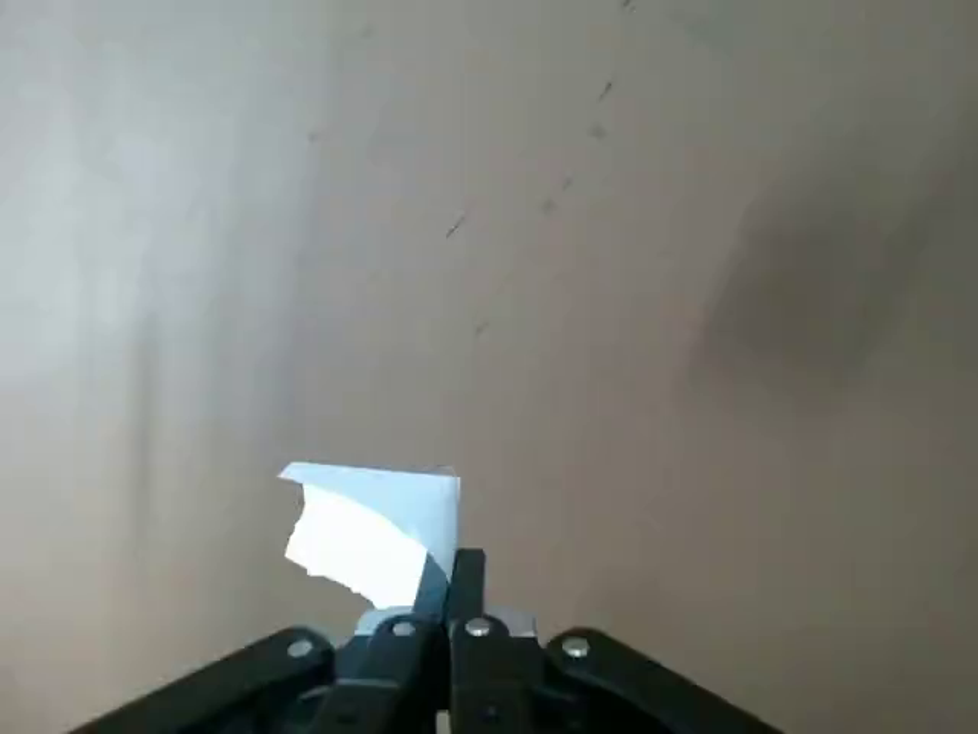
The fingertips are 18.9 centimeters off the table.
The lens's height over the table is 31.3 centimeters.
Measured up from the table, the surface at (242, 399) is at 0.0 centimeters.
